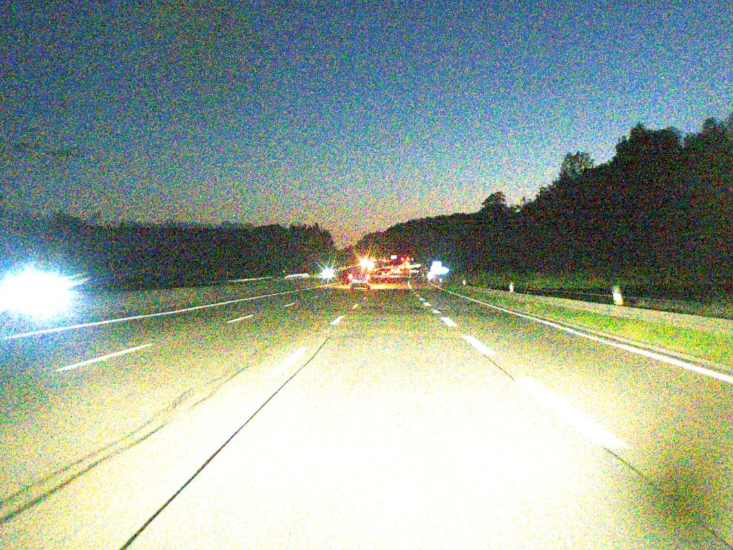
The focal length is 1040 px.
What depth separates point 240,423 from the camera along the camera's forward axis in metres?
11.2

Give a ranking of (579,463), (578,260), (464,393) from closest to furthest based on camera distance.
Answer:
1. (579,463)
2. (464,393)
3. (578,260)

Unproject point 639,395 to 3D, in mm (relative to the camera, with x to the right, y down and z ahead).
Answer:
(3770, 1583, 14242)

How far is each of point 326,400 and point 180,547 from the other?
24.2 feet

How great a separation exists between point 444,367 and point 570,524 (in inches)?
461

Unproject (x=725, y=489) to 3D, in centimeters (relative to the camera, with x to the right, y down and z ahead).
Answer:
(274, 156, 785)

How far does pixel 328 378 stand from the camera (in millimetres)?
16351

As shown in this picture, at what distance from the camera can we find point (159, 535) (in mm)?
6339

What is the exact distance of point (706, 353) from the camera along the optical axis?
2069 centimetres

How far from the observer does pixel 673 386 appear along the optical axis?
15.4m

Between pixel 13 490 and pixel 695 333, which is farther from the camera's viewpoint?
pixel 695 333

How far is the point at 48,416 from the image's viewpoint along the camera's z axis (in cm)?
1183

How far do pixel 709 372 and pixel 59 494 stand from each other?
13146mm

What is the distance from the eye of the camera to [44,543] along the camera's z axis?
619 centimetres

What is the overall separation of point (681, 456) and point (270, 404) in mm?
5417

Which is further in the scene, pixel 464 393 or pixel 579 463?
pixel 464 393

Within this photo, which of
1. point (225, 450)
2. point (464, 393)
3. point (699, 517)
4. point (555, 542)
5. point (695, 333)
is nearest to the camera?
point (555, 542)

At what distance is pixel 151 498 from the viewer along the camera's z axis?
24.3 feet

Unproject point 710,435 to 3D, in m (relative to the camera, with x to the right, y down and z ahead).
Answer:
(3.52, 1.57, 10.53)

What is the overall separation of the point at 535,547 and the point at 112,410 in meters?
7.43

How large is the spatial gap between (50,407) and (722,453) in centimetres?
771

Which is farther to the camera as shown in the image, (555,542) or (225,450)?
(225,450)

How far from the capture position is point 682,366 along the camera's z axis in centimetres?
1887
